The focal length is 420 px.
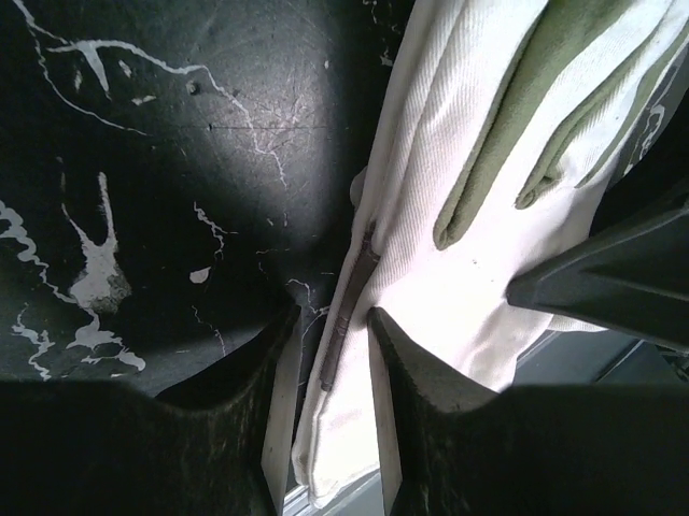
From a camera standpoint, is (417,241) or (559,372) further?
(559,372)

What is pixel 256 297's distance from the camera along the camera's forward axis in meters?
0.135

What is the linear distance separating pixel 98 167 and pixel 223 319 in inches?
2.45

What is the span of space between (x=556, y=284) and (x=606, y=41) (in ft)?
0.346

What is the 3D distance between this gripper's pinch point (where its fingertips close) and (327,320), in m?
0.012

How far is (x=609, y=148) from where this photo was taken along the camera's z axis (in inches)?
6.04

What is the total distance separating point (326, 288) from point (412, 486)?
9.1 centimetres

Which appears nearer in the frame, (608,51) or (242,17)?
(242,17)

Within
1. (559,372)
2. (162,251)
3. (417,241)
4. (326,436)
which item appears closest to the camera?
(162,251)

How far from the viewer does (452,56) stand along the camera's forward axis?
9.6 cm

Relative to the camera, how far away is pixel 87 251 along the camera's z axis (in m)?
0.095

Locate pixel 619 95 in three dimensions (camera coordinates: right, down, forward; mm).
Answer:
(89, -52, 130)

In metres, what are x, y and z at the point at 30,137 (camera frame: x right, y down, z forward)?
(-0.055, -0.023, 0.076)

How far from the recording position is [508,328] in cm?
21.9

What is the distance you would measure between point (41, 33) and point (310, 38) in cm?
5.1

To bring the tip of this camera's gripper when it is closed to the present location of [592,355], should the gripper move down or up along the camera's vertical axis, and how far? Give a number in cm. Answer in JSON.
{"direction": "down", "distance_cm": 11.5}

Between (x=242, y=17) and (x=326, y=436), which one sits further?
(x=326, y=436)

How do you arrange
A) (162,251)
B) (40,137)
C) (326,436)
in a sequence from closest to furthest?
1. (40,137)
2. (162,251)
3. (326,436)

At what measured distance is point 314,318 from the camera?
0.528 ft

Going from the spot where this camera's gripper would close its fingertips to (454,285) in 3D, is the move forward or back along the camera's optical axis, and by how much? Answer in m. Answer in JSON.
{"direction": "forward", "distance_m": 0.021}

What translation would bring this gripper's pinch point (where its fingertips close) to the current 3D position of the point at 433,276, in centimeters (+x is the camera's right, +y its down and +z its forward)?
(3.6, -1.3, 0.5)

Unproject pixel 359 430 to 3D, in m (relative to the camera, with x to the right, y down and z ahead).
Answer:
(0.011, 0.082, 0.204)

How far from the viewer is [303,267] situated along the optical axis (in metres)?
0.139

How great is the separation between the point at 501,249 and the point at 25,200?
15.6 centimetres

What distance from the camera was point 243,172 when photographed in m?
0.105

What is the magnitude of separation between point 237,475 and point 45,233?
0.064 metres

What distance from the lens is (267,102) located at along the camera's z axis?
0.319 ft
